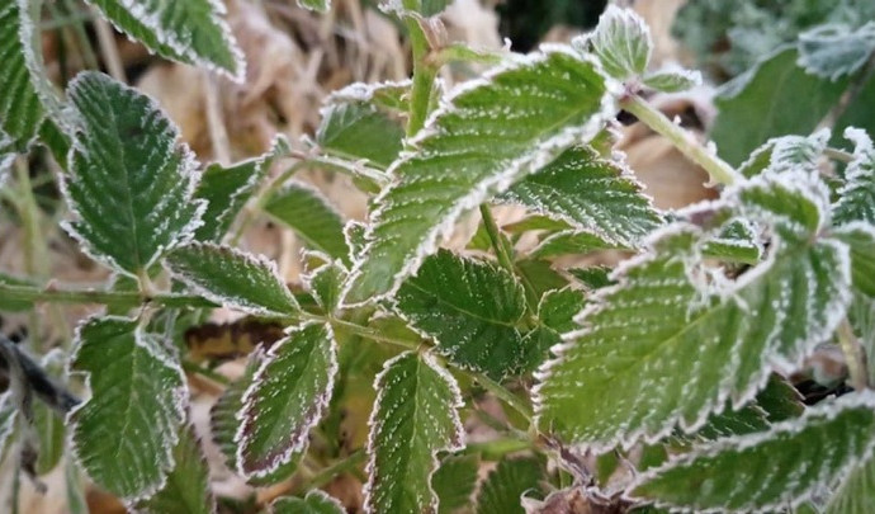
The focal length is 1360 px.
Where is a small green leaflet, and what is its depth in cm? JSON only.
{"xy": [698, 322], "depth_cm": 19.4}
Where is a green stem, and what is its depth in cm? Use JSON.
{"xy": [681, 140], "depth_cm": 20.8}
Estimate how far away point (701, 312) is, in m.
0.19
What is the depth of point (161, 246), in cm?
25.6
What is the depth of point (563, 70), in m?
0.20
